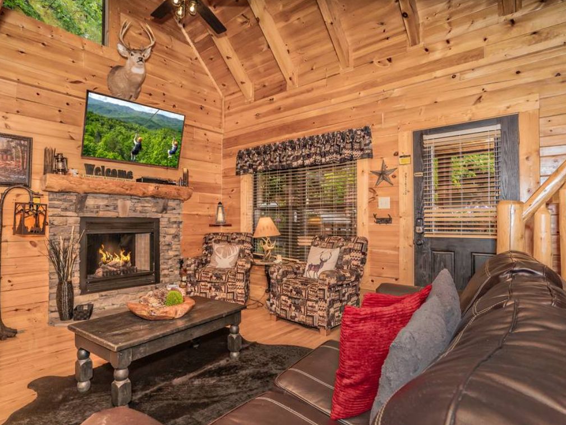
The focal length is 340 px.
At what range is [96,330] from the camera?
2211 millimetres

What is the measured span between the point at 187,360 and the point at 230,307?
1.86ft

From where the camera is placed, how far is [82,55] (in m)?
4.17

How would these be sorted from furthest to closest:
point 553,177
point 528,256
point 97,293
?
1. point 97,293
2. point 553,177
3. point 528,256

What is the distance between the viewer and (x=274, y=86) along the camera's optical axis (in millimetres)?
5269

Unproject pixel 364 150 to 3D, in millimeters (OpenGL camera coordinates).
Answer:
(1013, 768, -4233)

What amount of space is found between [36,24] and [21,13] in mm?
159

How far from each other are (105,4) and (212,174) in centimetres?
276

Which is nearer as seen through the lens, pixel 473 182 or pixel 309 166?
pixel 473 182

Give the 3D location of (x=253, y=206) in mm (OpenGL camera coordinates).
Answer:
(-493, 92, -5485)

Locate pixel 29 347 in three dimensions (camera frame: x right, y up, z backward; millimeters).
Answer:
(-2407, -1282, -3086)

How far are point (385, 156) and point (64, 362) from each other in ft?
12.8

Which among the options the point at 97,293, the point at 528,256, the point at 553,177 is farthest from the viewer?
the point at 97,293

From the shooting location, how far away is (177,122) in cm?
501

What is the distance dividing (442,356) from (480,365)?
169 millimetres

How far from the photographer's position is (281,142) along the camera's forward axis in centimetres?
504

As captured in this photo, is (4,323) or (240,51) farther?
(240,51)

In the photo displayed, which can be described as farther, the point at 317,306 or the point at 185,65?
the point at 185,65

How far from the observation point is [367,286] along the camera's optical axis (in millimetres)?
4259

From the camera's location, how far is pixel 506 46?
343cm

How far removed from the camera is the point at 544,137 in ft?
10.6

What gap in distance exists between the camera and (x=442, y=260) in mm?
3684

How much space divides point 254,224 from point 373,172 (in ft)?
7.03
